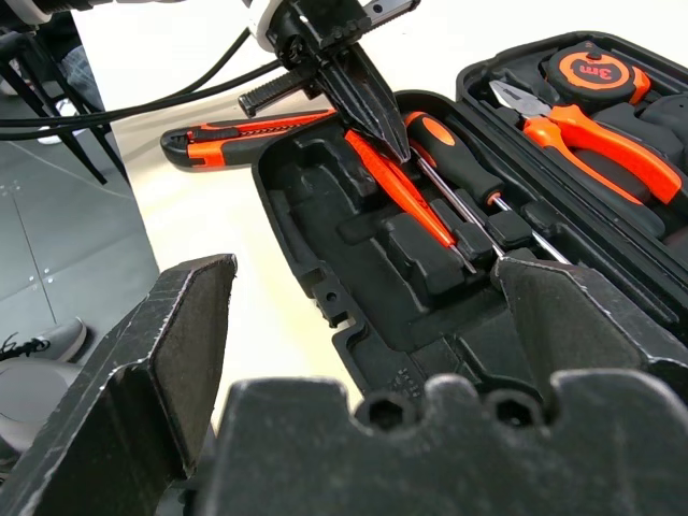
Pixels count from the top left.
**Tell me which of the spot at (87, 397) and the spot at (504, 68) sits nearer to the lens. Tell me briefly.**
The spot at (87, 397) is the nearer one.

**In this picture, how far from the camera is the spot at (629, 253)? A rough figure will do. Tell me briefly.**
Looks like 20 cm.

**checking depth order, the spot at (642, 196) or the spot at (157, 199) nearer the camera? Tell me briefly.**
The spot at (642, 196) is closer to the camera.

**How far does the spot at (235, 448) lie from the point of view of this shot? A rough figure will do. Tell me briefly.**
Its depth is about 4 cm.

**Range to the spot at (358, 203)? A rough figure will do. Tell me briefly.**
The camera is 25 cm from the spot at (358, 203).

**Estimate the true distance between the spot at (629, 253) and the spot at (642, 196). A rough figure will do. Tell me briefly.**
Around 6 cm.

